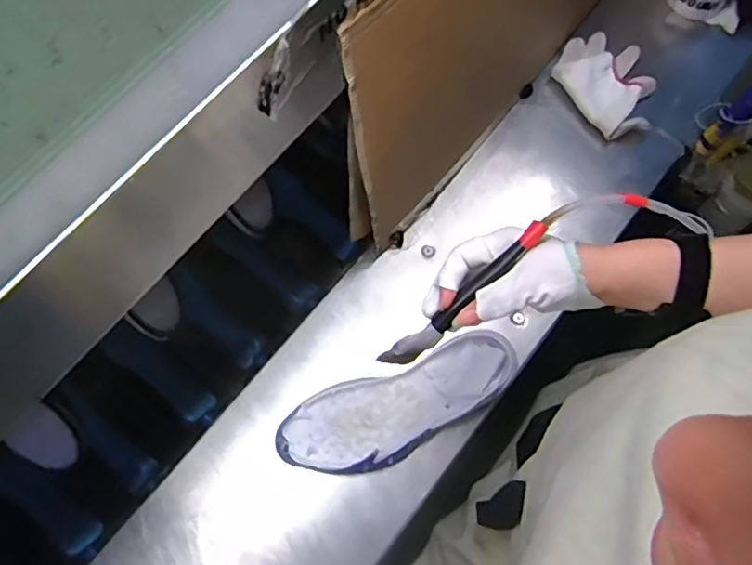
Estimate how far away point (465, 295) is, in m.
0.438
